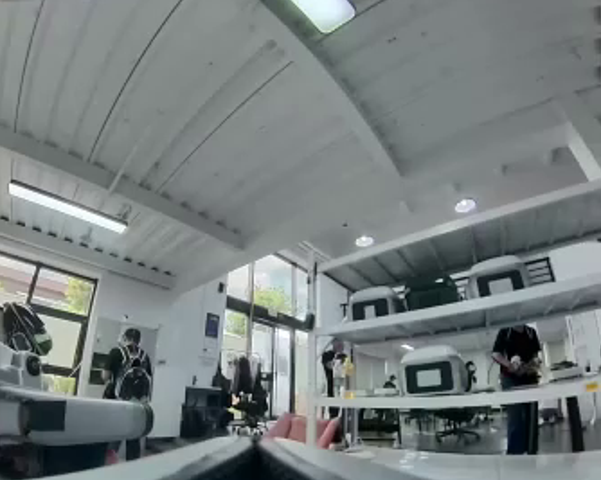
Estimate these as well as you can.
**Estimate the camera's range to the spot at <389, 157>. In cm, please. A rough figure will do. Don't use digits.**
Two hundred twenty-two centimetres.

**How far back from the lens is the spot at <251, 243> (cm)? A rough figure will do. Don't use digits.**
Three hundred forty centimetres.

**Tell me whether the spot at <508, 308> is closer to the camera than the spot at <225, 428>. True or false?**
True.

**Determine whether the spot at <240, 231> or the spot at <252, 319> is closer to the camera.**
The spot at <240, 231>.

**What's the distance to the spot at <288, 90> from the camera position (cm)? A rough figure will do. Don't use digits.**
One hundred ninety-three centimetres.

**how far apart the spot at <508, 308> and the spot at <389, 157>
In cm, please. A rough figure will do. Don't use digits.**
One hundred forty-two centimetres.

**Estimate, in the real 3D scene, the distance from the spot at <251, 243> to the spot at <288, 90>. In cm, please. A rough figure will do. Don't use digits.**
One hundred ninety-three centimetres.

